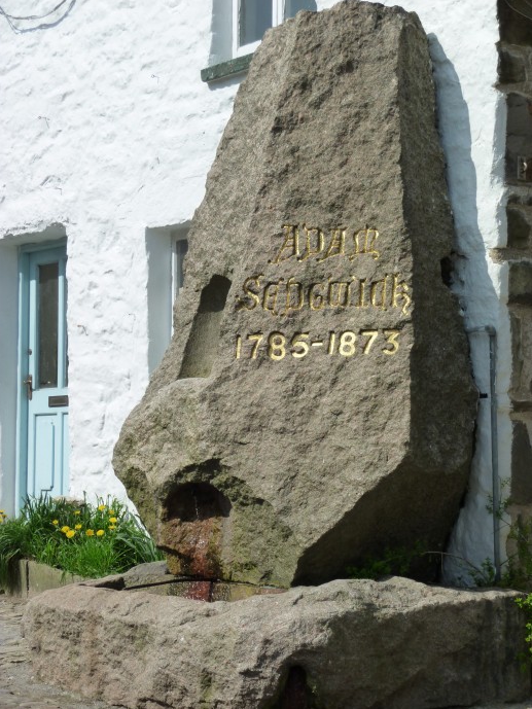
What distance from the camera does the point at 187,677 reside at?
388 centimetres

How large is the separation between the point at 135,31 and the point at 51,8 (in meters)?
0.89

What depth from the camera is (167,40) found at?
6.63 metres

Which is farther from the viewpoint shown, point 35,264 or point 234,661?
point 35,264

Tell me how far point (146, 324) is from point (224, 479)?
2.24 m

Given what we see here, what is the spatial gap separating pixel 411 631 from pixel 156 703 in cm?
91

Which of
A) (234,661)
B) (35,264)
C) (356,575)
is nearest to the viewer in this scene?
(234,661)

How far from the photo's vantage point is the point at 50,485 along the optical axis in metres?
7.48

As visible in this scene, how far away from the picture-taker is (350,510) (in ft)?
14.0

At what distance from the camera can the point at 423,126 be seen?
4.85 m

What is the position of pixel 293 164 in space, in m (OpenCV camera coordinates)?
(0.11, -0.77, 4.71)

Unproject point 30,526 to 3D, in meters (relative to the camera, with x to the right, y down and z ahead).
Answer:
(-1.35, 0.99, 6.66)

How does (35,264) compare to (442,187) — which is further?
(35,264)

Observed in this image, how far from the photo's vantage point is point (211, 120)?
6.36 m

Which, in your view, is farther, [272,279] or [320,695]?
[272,279]

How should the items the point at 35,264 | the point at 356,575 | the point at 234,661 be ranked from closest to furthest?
the point at 234,661 → the point at 356,575 → the point at 35,264

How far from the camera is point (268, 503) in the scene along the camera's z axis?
4406 millimetres

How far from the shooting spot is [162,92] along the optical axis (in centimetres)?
663

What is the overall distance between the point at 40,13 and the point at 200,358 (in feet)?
11.4

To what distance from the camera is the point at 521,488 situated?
477 centimetres

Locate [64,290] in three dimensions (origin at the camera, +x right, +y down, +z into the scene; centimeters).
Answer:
(-132, -42, 757)

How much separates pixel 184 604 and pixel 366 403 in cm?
100

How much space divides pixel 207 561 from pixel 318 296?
1.15 metres
